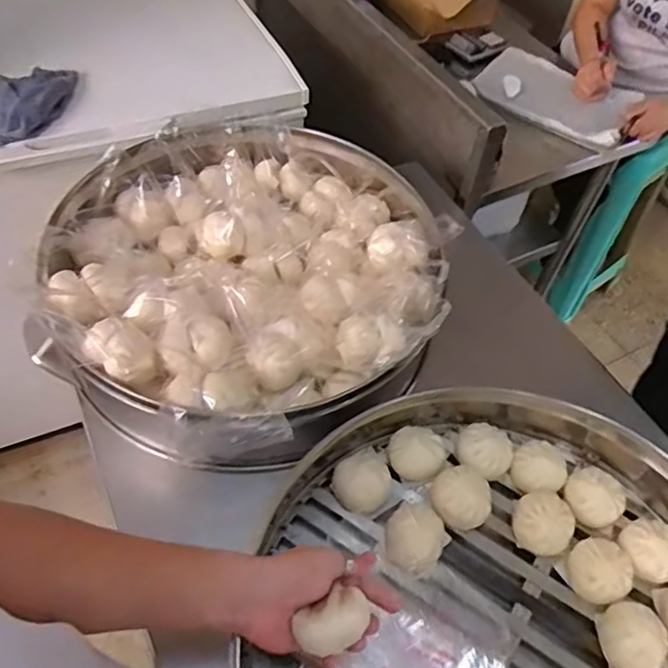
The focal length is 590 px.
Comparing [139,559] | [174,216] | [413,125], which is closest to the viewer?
[139,559]

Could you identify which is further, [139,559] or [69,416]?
[69,416]

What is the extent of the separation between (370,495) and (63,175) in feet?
2.330

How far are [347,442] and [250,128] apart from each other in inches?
23.16

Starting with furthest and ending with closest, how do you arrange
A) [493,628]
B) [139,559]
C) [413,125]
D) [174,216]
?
[413,125], [174,216], [493,628], [139,559]

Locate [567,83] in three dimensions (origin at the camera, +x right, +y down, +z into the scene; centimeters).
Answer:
(53.6, -57.4, 134.7)

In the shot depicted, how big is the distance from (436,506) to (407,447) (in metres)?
0.075

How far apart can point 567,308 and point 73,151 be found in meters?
1.674

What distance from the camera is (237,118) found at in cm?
106.2

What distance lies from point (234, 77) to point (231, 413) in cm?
94.1

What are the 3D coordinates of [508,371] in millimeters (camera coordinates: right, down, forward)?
(319, 69, 1074)

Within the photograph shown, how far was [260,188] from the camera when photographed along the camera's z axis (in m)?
0.965

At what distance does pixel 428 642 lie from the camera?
0.609 m

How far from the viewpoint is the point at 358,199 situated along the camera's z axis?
955 mm

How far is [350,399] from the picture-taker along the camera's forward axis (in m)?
0.693

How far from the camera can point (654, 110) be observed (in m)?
1.245

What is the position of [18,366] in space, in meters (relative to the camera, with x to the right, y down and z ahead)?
(-0.640, 0.066, 1.194)

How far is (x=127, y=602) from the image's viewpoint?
0.471 m

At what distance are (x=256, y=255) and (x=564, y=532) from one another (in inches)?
21.38

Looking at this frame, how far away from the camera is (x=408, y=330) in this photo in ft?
2.360

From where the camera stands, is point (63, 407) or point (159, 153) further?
point (63, 407)

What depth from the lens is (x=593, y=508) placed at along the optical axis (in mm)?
695

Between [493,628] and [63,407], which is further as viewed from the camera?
[63,407]
